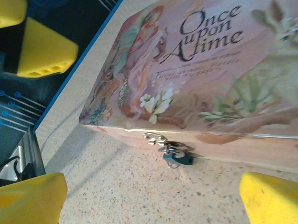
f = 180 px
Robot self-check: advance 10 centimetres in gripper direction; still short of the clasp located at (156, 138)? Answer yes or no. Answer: No
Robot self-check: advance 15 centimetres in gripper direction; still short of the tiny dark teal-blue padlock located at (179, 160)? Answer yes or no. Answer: No
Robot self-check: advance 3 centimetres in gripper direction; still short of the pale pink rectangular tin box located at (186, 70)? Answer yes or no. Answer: Yes
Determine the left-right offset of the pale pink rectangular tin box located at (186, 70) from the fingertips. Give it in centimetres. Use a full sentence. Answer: In the left-right direction, the pale pink rectangular tin box located at (186, 70) is displaced from the claw by 3 centimetres right.
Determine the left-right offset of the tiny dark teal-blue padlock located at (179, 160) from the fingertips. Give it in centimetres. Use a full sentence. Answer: Relative to the jaws, the side-to-side position of the tiny dark teal-blue padlock located at (179, 160) is 3 centimetres right.
